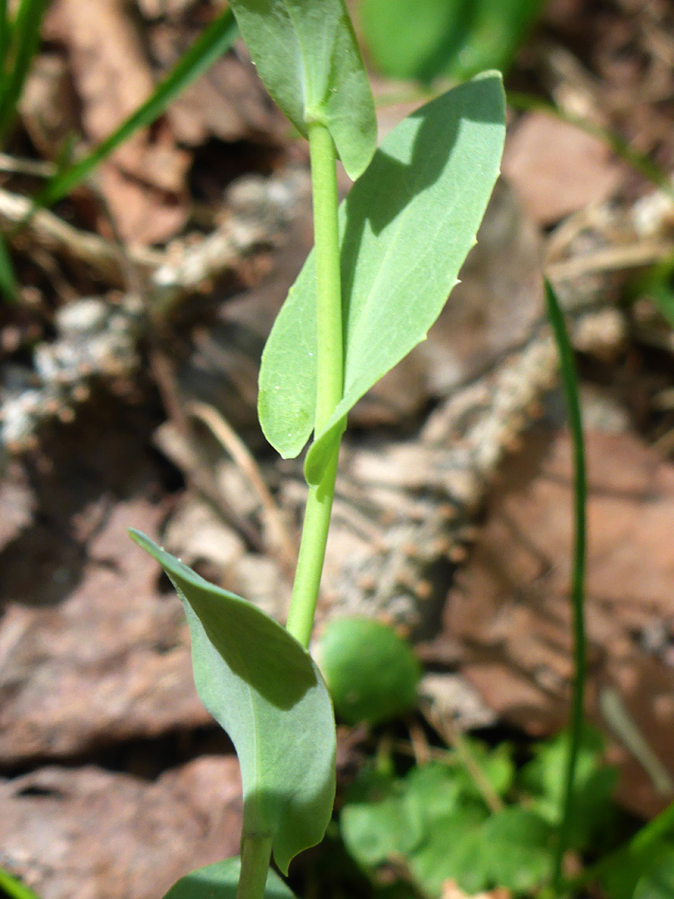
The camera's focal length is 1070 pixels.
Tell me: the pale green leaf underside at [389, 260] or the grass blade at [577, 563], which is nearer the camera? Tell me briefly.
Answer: The pale green leaf underside is nearer.
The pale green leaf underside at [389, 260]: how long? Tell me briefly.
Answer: My estimate is 41 mm.
